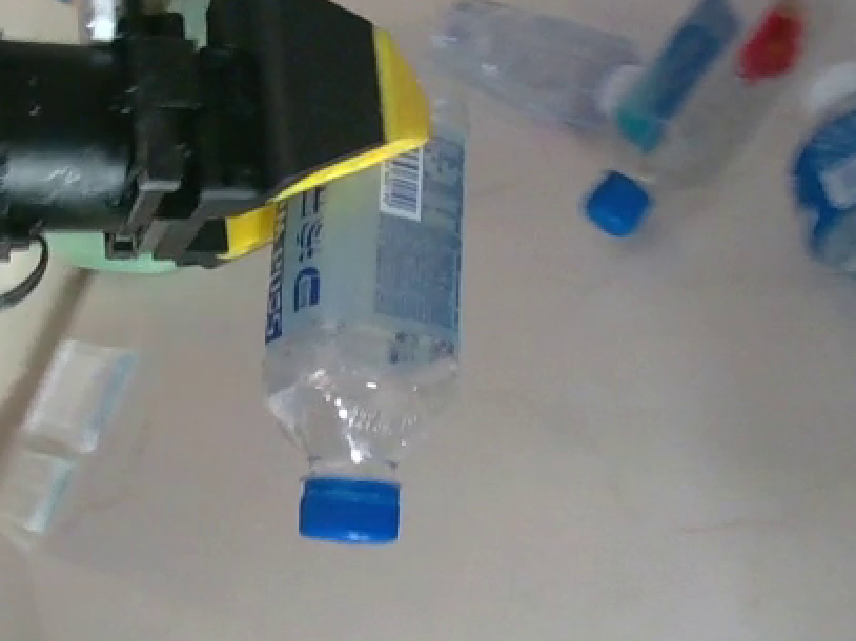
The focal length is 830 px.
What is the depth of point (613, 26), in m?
0.531
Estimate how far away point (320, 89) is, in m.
0.232
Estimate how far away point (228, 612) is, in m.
0.530
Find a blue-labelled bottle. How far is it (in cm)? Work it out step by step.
Pixel: (367, 249)
Edge pixels: (355, 543), (367, 173)
Span in pixels = sqrt((367 - 355)^2 + (543 - 173)^2) = 370 px
True span ≈ 11.5 cm
Depth = focal length * true span / span in pixels = 830 * 11.5 / 370 = 25.8 cm
